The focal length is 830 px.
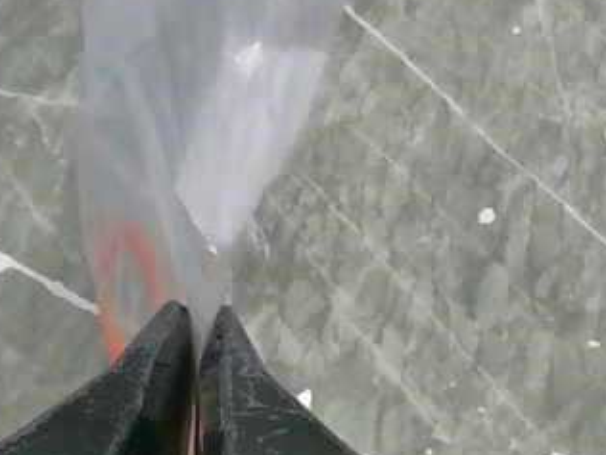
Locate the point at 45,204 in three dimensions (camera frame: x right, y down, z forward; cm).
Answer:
(-12.7, -1.1, 39.7)

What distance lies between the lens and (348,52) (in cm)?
40.9

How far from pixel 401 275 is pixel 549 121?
0.323ft

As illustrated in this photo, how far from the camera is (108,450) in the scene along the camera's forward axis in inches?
3.18

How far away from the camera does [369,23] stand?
0.415m

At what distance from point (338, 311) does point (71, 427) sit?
27.4cm

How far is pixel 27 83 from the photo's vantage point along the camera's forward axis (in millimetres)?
426

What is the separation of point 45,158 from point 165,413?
0.328 meters

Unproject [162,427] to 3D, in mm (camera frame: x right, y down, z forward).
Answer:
(-17, 24, 99)

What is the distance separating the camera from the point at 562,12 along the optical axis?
0.404 m

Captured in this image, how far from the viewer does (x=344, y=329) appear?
1.169 ft

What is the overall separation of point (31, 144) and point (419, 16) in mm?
204

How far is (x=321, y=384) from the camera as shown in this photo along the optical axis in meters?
0.348

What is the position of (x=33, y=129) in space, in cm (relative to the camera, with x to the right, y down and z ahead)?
(-13.9, -5.0, 41.4)

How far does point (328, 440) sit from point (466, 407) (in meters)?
0.262

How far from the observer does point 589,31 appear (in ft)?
1.308

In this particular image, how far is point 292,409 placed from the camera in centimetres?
9.6
